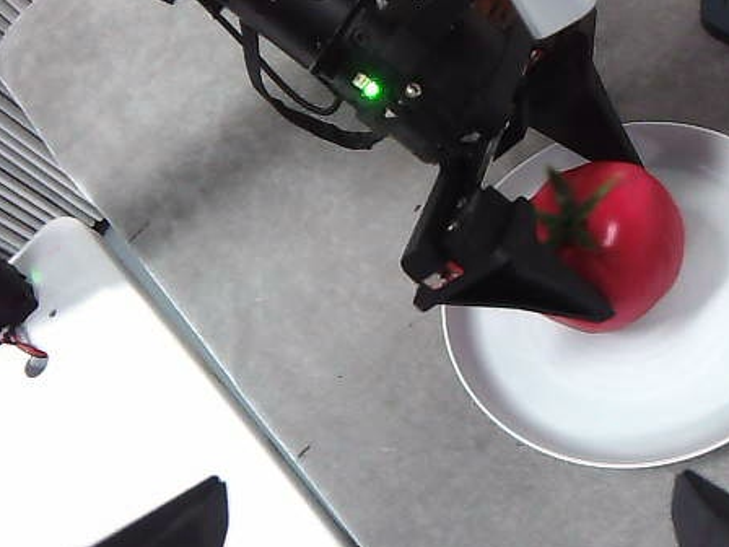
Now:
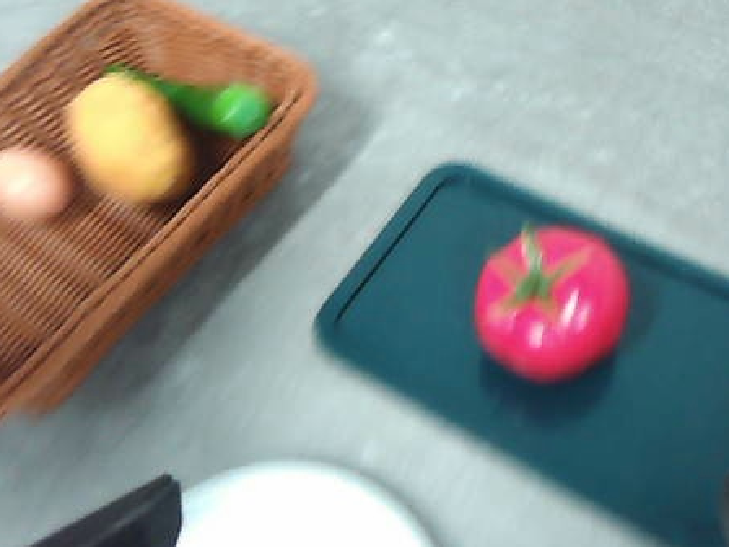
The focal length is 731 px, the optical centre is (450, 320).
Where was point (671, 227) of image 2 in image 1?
out of view
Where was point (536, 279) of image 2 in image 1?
out of view
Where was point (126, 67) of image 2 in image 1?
out of view
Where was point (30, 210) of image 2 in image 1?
out of view
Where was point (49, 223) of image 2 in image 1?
out of view
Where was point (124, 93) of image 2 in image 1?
out of view
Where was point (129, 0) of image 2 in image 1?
out of view
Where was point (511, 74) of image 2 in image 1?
out of view
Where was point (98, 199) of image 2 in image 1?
out of view
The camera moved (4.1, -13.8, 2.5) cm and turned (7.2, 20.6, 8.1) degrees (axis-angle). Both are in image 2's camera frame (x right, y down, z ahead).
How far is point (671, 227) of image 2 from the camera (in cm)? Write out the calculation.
Same point in image 1: out of view, so can't triangulate
Depth by eye ≈ 45.4 cm
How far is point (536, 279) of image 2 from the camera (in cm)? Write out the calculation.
Same point in image 1: out of view, so can't triangulate
Depth by eye ≈ 36.4 cm
